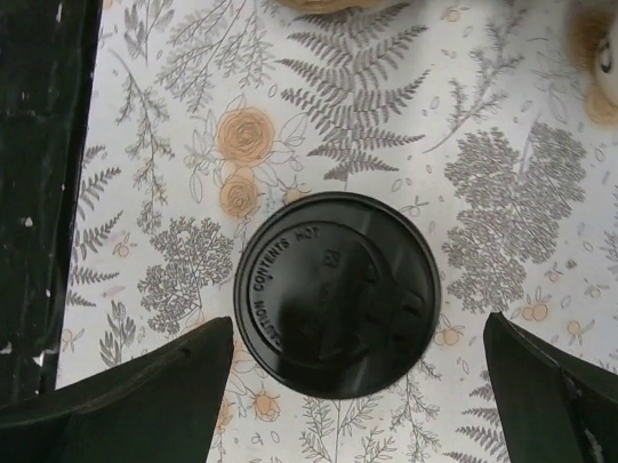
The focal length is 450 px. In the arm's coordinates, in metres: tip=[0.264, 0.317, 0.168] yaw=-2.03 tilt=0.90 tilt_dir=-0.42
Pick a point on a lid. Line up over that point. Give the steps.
Lid: at (337, 282)
Where the gripper would land: (362, 320)
Error right in the image ≈ -0.010 m
Error up in the image ≈ 0.015 m
Image right, in the arm's axes = (cos(yaw), sin(yaw)) = (cos(-2.03), sin(-2.03)) = (-0.443, -0.896)
Image up, in the arm's axes = (-sin(yaw), cos(yaw)) = (0.896, -0.443)
Move = error right · image right + error up · image up = -0.010 · (-0.443, -0.896) + 0.015 · (0.896, -0.443) = (0.018, 0.002) m
Target = tip + move = (0.264, 0.317) + (0.018, 0.002) = (0.282, 0.319) m
Distance to move = √(0.018² + 0.002²) = 0.018 m
Lined up already (within 0.02 m)? 0.018 < 0.02, so yes
